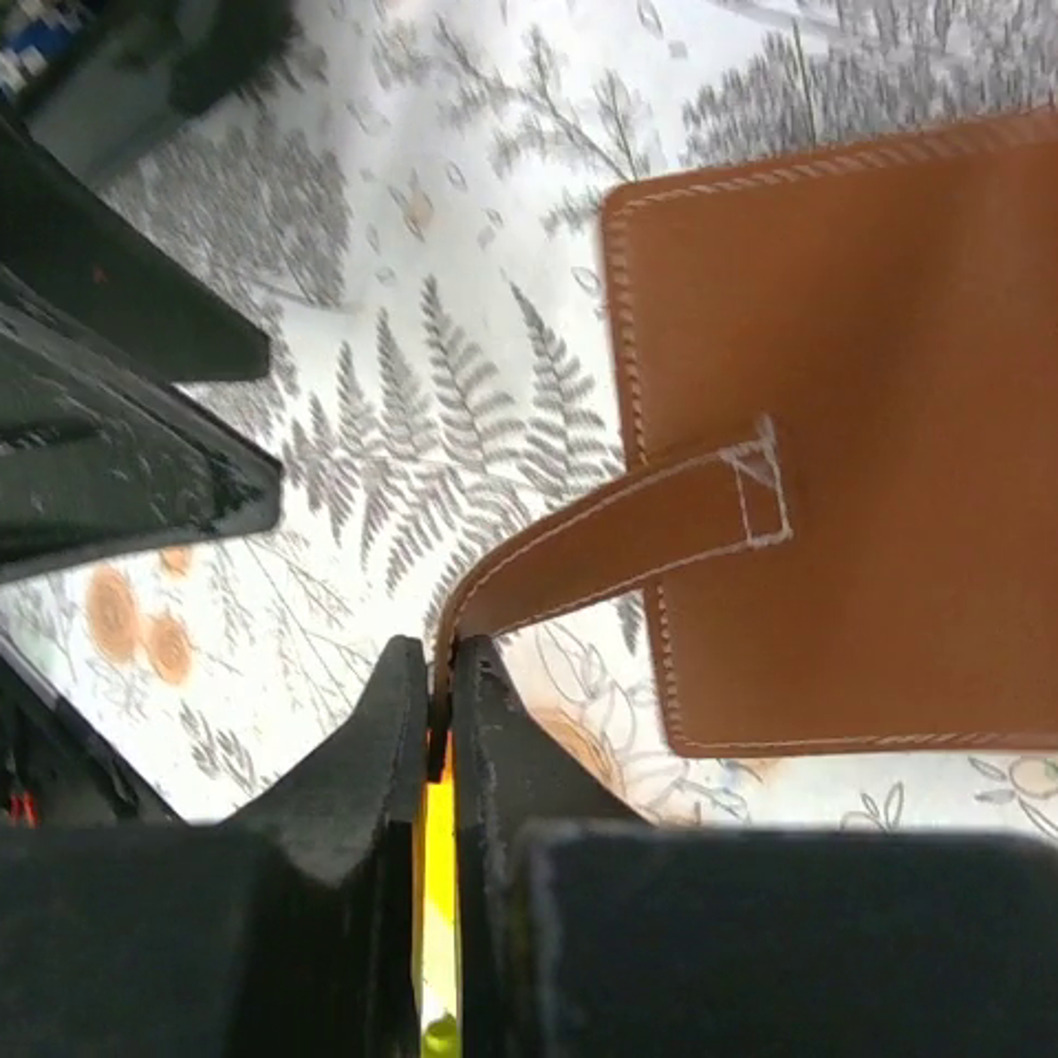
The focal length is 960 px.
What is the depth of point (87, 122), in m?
0.30
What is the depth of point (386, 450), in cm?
28.0
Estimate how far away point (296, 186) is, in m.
0.29
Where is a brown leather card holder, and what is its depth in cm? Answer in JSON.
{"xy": [849, 516], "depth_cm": 16.9}
